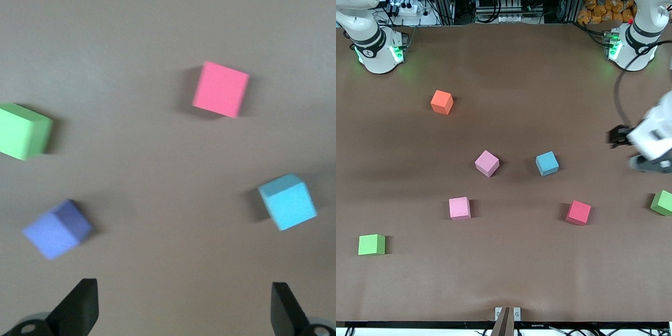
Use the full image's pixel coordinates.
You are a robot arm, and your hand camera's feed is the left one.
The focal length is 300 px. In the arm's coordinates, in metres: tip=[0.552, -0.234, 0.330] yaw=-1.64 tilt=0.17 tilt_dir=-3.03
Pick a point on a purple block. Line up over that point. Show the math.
Purple block: pixel (57, 230)
Spot straight below the gripper: (190, 171)
Gap right in the image ≈ -0.204 m
Gap up in the image ≈ -0.071 m
Image right, in the arm's axes = (cos(yaw), sin(yaw)) = (cos(-1.64), sin(-1.64)) = (-0.069, -0.998)
Image up, in the arm's axes = (-sin(yaw), cos(yaw)) = (0.998, -0.069)
Move = gap right × image right + gap up × image up = -0.204 × (-0.069, -0.998) + (-0.071) × (0.998, -0.069) = (-0.057, 0.208) m
Goal = tip + move = (0.552, -0.234) + (-0.057, 0.208) = (0.495, -0.026) m
Length of the move = √((-0.057)² + 0.208²) = 0.216 m
Already lined up (within 0.02 m)? 0.216 ≥ 0.02, so no
